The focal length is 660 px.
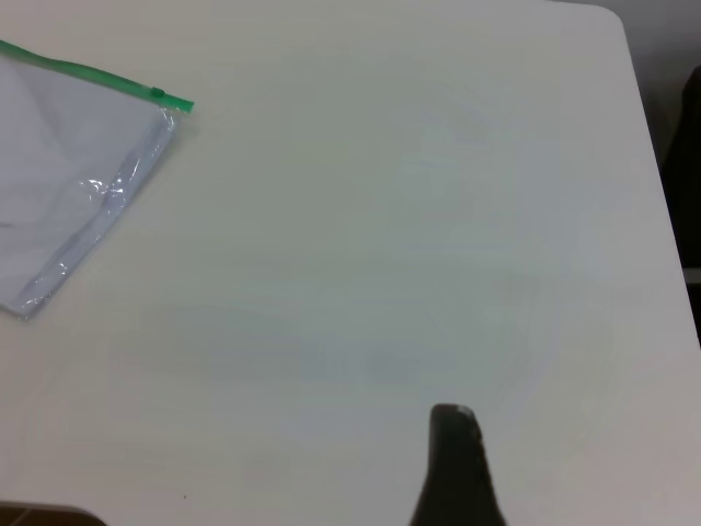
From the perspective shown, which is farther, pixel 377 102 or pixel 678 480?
pixel 377 102

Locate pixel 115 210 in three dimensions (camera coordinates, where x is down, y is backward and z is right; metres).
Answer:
(-0.049, -0.562, -0.192)

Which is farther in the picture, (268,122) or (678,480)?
(268,122)

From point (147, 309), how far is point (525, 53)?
455 mm

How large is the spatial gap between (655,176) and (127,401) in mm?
488

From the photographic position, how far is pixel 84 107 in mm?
621

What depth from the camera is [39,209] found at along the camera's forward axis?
56.0 centimetres

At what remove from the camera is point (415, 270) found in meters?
0.54

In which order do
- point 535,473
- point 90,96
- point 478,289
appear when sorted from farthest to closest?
point 90,96 > point 478,289 > point 535,473

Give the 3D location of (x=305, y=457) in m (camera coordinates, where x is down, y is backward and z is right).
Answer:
(0.131, -0.462, -0.027)

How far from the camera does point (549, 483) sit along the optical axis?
459 millimetres

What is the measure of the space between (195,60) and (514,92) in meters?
0.32

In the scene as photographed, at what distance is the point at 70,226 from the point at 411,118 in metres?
0.32

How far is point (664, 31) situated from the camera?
85.1 cm

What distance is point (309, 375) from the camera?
1.619ft

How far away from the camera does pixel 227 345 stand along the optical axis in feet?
1.65

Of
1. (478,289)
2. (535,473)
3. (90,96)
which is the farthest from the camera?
(90,96)

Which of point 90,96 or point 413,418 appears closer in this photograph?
point 413,418

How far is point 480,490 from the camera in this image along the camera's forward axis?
3.78 inches

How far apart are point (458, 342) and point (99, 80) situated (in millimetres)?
418

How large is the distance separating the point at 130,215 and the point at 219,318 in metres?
0.13

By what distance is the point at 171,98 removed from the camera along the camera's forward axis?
0.62 meters

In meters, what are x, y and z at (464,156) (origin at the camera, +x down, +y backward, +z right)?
(-0.103, -0.611, 0.110)
